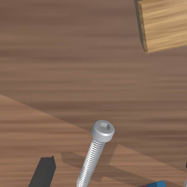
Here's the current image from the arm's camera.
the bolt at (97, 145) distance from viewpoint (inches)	4.4
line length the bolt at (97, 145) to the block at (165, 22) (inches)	2.9
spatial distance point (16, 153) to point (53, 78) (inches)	2.4
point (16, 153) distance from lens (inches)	5.3
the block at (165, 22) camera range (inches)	2.6
